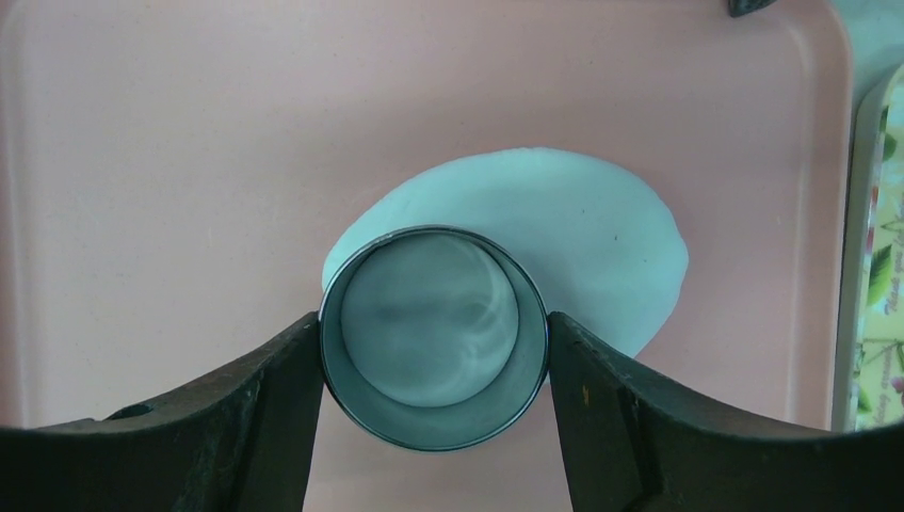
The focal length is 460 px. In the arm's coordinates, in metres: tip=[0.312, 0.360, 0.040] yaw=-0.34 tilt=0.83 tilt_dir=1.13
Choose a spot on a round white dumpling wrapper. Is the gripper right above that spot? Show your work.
Round white dumpling wrapper: at (572, 213)
Where the gripper would land: (439, 320)
Gap right in the picture ≈ 0.046 m
Gap up in the picture ≈ 0.037 m
Picture right, in the arm's axes = (cos(yaw), sin(yaw)) = (cos(-0.34), sin(-0.34)) = (0.943, -0.333)
Picture up, in the arm's axes = (-sin(yaw), cos(yaw)) = (0.333, 0.943)
Move = gap right × picture right + gap up × picture up = 0.046 × (0.943, -0.333) + 0.037 × (0.333, 0.943) = (0.056, 0.020) m
New position = tip + move = (0.312, 0.360) + (0.056, 0.020) = (0.368, 0.380) m
Distance to move = √(0.056² + 0.020²) = 0.059 m
Lined up (within 0.02 m)? 0.059 ≥ 0.02, so no
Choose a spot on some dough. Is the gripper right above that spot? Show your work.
Dough: at (428, 304)
Where the gripper would land: (439, 320)
Gap right in the picture ≈ -0.004 m
Gap up in the picture ≈ 0.006 m
Picture right, in the arm's axes = (cos(yaw), sin(yaw)) = (cos(-0.34), sin(-0.34)) = (0.943, -0.333)
Picture up, in the arm's axes = (-sin(yaw), cos(yaw)) = (0.333, 0.943)
Move = gap right × picture right + gap up × picture up = -0.004 × (0.943, -0.333) + 0.006 × (0.333, 0.943) = (-0.002, 0.007) m
New position = tip + move = (0.312, 0.360) + (-0.002, 0.007) = (0.310, 0.367) m
Distance to move = √((-0.002)² + 0.007²) = 0.007 m
Lined up (within 0.02 m)? 0.007 < 0.02, so yes
